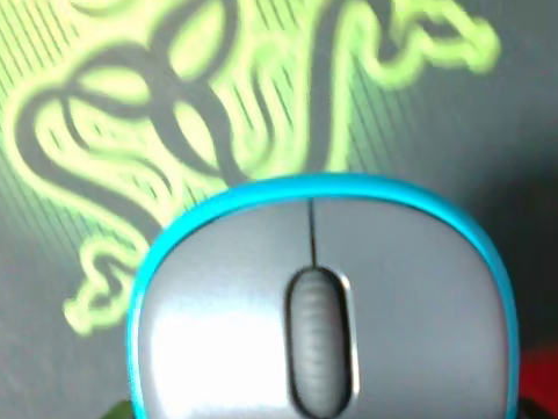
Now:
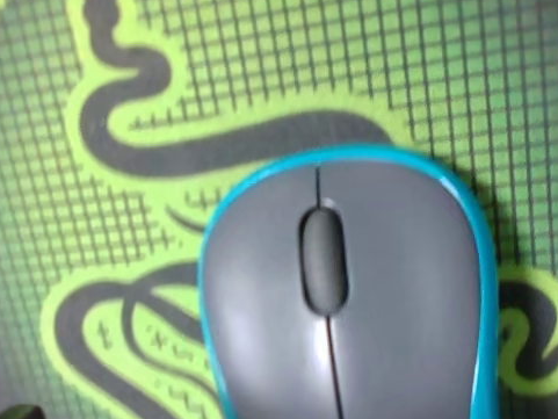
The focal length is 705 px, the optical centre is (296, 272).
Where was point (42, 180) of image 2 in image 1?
out of view
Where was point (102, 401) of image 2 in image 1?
[72, 203]
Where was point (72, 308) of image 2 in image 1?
[24, 122]
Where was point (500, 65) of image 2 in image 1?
out of view
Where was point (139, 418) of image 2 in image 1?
[104, 208]
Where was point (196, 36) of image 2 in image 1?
out of view
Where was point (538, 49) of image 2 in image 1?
out of view
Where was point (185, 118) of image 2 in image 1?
out of view
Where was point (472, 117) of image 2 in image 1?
out of view
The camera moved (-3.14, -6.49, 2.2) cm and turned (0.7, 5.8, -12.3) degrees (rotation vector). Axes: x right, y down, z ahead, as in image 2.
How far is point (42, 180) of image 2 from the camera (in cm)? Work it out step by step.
In image 1: out of view, so can't triangulate
Depth by eye ≈ 15.9 cm
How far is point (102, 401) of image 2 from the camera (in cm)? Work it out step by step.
In image 1: (72, 203)
Lens distortion: small
Corrected for the turn = (72, 203) rotated by (-0.7, -5.8, 12.3) degrees = (12, 154)
Disparity in y = 154 - 401 = -247 px
Pixels from centre = 154 - 272 = -118 px
Depth = (focal length · move down - pixels from centre · move ahead) / disparity = (705 · (-6.49) - (-118) · 2.2) / (-247) = (-4575.45 - (-259.6)) / (-247) = -4315.85 / (-247) = 17.5 cm
